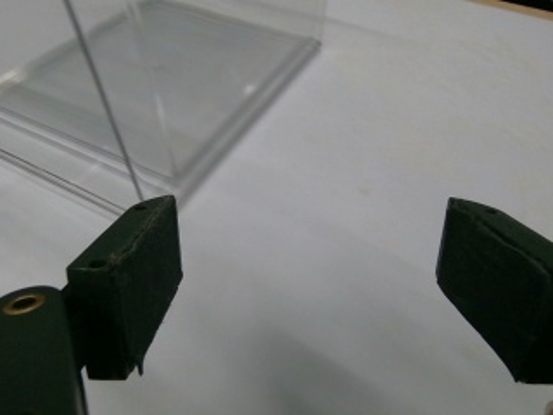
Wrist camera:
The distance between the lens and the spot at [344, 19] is 29.7 cm.
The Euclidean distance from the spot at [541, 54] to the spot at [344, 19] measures 14.9 cm.
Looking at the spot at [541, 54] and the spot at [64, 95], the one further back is the spot at [541, 54].
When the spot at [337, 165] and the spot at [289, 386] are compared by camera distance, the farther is the spot at [337, 165].
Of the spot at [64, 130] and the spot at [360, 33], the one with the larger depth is the spot at [360, 33].
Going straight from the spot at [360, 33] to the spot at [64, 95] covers 21.0 cm.
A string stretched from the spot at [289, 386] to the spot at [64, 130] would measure 17.6 cm.
